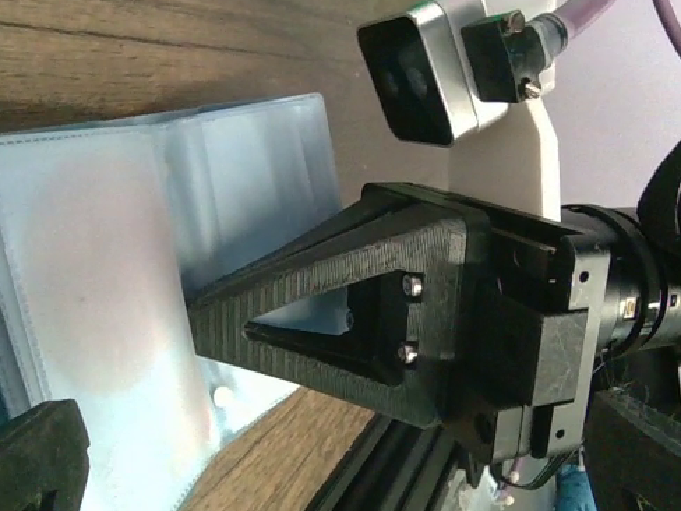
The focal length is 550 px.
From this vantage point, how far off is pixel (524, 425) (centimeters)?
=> 15.2 cm
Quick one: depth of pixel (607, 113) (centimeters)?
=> 65.4 cm
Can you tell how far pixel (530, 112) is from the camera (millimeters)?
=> 160 mm
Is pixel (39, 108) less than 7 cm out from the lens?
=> nope
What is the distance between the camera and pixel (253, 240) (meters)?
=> 0.172 m
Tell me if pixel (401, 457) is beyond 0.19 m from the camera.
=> yep
